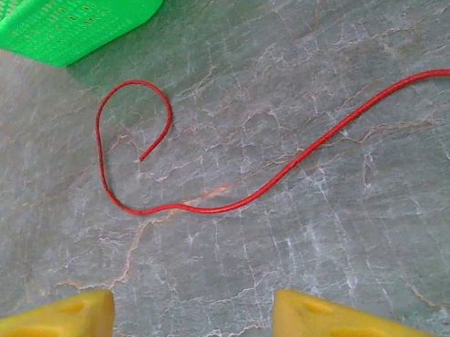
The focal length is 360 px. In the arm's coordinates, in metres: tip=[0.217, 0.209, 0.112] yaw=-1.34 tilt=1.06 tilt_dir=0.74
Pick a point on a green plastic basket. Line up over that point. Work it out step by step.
Green plastic basket: pixel (87, 2)
Going straight down, the gripper lands at: (335, 315)
Gap right in the image ~ -0.144 m
Gap up in the image ~ 0.249 m
Image right, in the arm's axes = (cos(yaw), sin(yaw)) = (cos(-1.34), sin(-1.34)) = (0.229, -0.973)
Image up, in the arm's axes = (-sin(yaw), cos(yaw)) = (0.973, 0.229)
Move = gap right * image right + gap up * image up = -0.144 * (0.229, -0.973) + 0.249 * (0.973, 0.229) = (0.209, 0.197) m
Goal = tip + move = (0.217, 0.209) + (0.209, 0.197) = (0.426, 0.406) m
Length of the move = sqrt(0.209**2 + 0.197**2) = 0.287 m
Lined up already (within 0.02 m)? 0.287 >= 0.02, so no
